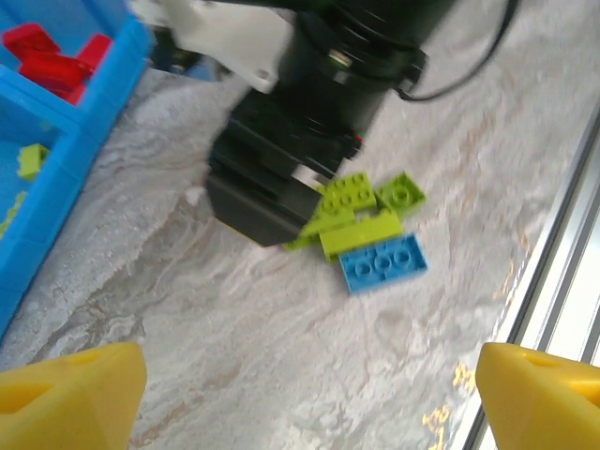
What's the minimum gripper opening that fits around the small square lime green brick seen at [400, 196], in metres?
0.032 m
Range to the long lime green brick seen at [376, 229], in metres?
0.291 m
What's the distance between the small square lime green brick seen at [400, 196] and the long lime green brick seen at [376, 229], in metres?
0.044 m
